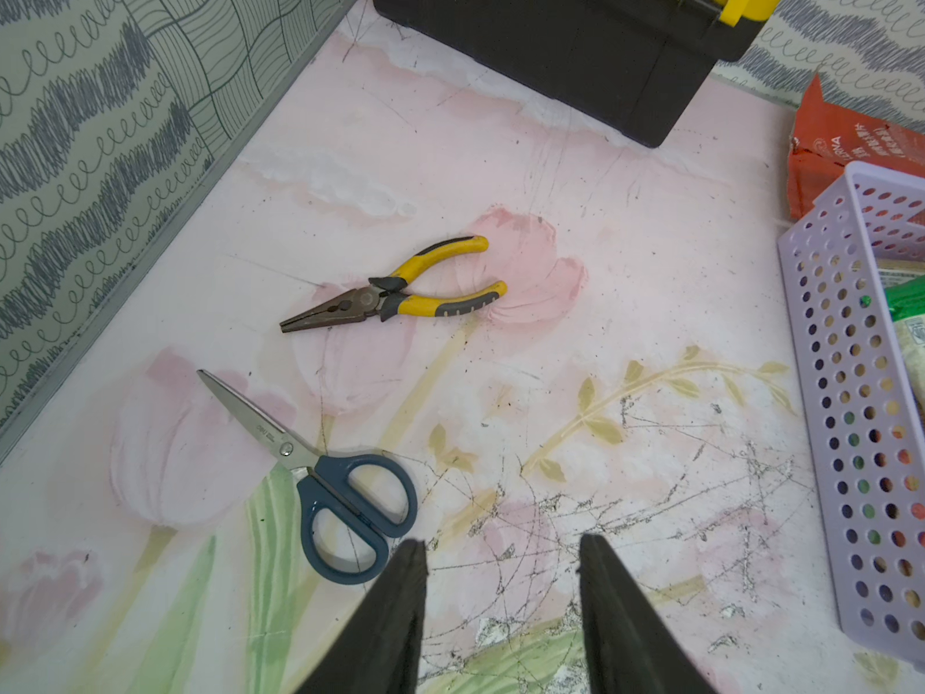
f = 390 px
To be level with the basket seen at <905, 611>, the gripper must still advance 71 mm.
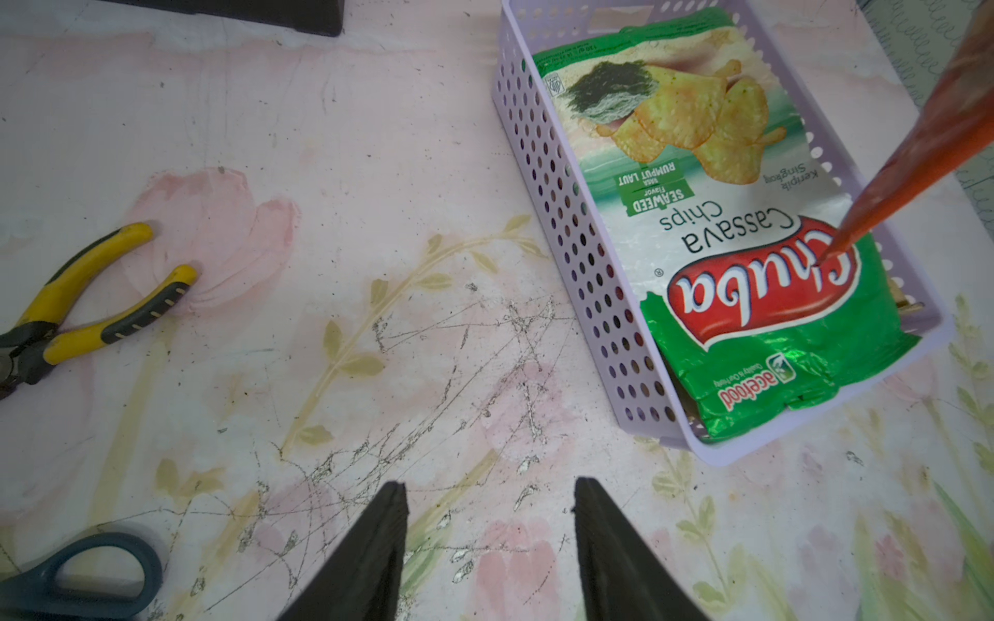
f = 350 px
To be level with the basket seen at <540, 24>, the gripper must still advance 304 mm.
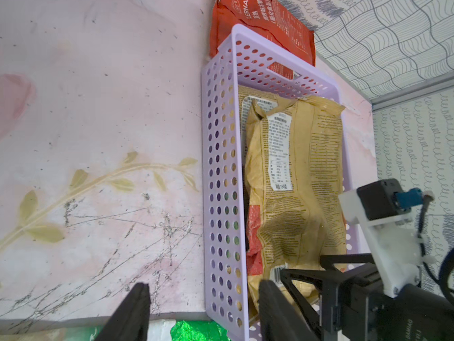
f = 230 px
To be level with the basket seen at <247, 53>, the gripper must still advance 283 mm.
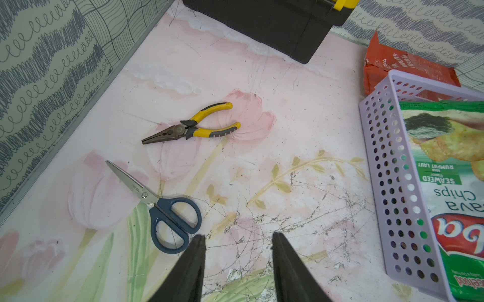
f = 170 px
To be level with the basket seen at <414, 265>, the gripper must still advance 72 mm.
